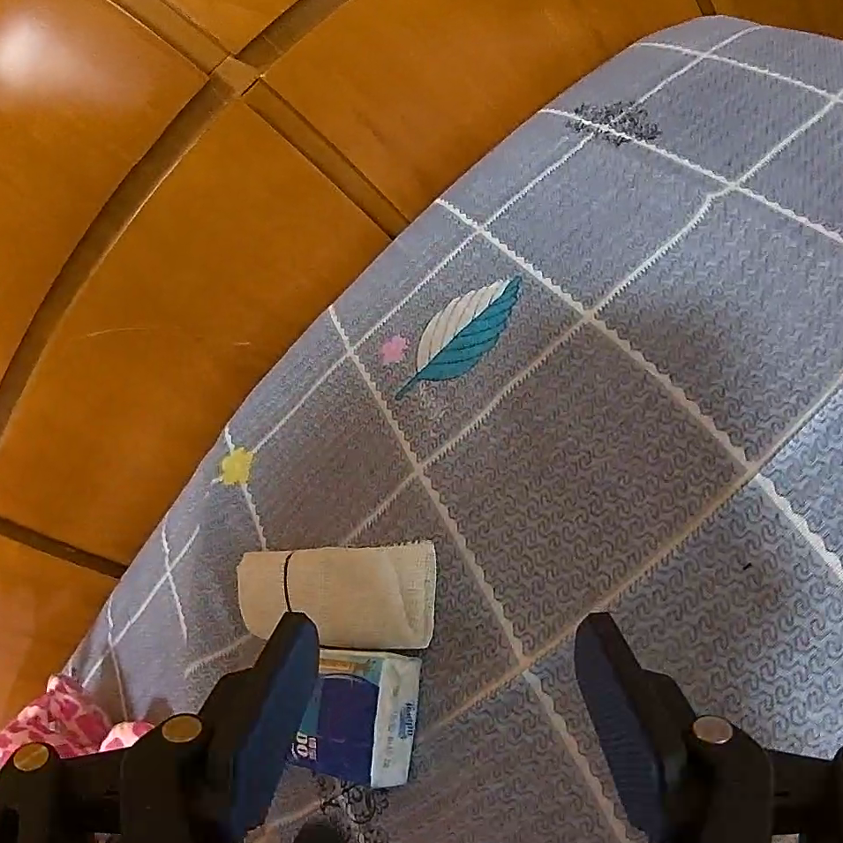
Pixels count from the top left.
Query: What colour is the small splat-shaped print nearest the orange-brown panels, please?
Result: Yellow.
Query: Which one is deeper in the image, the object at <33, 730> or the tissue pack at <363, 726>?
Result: the object at <33, 730>
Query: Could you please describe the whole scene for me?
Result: The view looks down past two dark gripper fingers at a grey, grid-patterned fabric surface that looks like a bed. A rolled cream cloth and a small plastic-wrapped pack lie on it, with some pink patterned fabric at the lower left. Orange-brown panels run along the upper left.
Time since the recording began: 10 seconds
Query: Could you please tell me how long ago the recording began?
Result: 10 seconds ago.
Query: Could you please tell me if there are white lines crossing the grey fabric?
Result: Yes, there are.
